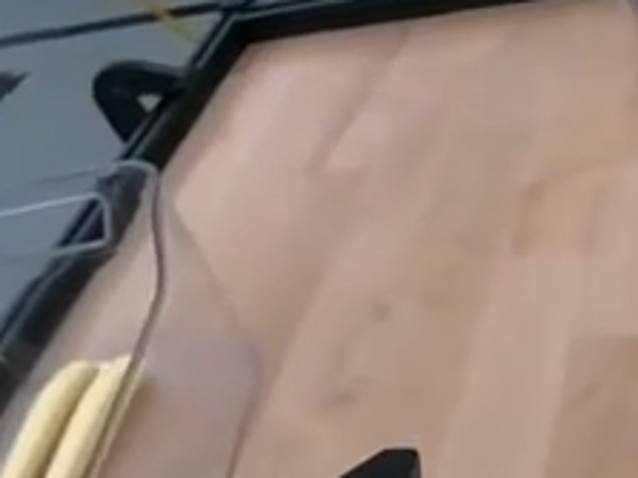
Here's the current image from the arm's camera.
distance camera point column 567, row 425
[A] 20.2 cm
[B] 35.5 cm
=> B
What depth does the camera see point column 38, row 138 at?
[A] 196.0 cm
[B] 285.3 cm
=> B
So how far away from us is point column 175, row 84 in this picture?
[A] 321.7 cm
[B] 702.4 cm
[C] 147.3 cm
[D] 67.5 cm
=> D
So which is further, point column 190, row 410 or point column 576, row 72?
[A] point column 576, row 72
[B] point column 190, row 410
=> A
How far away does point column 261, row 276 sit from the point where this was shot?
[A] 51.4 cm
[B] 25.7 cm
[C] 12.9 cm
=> A
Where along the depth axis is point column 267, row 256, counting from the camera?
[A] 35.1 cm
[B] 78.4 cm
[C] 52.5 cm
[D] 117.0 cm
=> C
